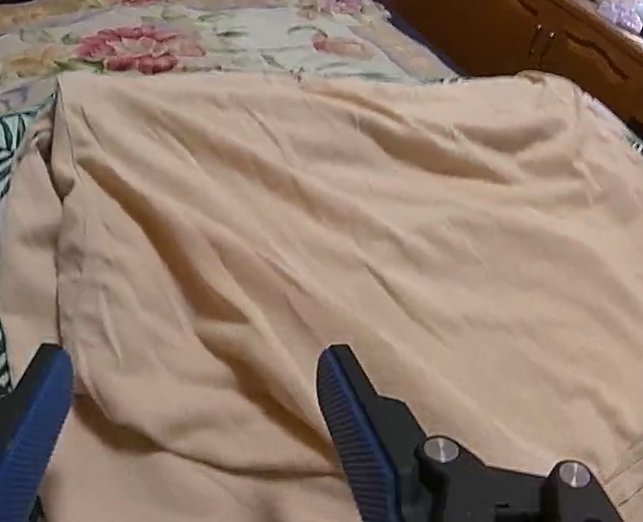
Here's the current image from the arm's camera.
Locate the bed and estimate the distance from the camera (cm). Answer "missing" if you can't see it.
(203, 38), 95.0 centimeters
